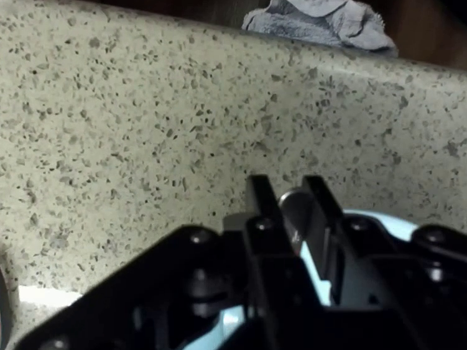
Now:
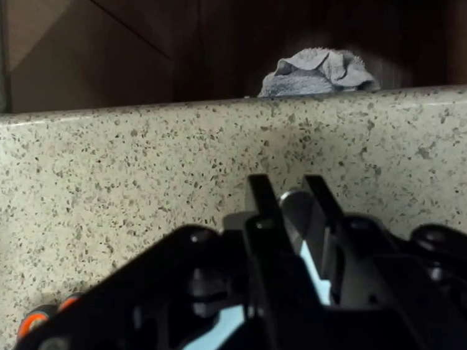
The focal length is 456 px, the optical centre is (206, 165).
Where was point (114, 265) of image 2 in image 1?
[34, 220]
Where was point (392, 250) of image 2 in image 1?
on the gripper
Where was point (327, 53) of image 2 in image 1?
[344, 1]
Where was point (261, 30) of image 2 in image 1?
out of view
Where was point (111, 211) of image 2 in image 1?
[41, 146]
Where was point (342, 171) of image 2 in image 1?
[357, 152]
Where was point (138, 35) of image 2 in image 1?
out of view
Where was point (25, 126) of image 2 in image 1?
out of view
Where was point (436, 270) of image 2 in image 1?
on the gripper
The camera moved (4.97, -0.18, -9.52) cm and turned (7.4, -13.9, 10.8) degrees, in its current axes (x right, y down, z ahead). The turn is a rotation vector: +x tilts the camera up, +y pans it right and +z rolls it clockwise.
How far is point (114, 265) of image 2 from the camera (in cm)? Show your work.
Match in image 1: (34, 220)
Lens distortion: small
With the camera's turn undone = (34, 220) rotated by (-7.4, 13.9, -10.8) degrees = (167, 297)
Parallax in x = 167 - 114 = 53 px
Pixels from centre = 167 - 206 = -39 px
Depth = (focal length · move right - pixels from centre · move ahead) / parallax = (456 · 4.97 - (-39) · (-9.52)) / 53 = (2266.32 - 371.28) / 53 = 1895.04 / 53 = 35.8 cm
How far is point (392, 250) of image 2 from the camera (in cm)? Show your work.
Match in image 1: it moves with the camera, so can't triangulate
Depth by eye ≈ 11.3 cm
